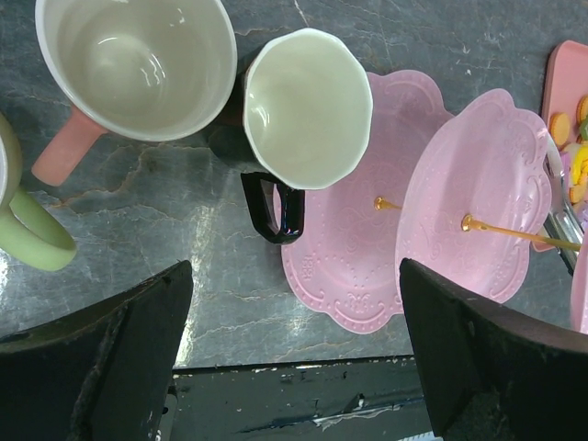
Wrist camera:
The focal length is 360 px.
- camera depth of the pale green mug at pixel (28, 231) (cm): 16
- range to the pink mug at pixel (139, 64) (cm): 24
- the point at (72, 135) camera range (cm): 16
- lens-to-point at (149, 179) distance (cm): 26
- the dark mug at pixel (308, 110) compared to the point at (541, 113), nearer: dark mug at pixel (308, 110)
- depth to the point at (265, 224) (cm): 24
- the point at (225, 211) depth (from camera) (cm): 30
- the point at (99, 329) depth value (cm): 8
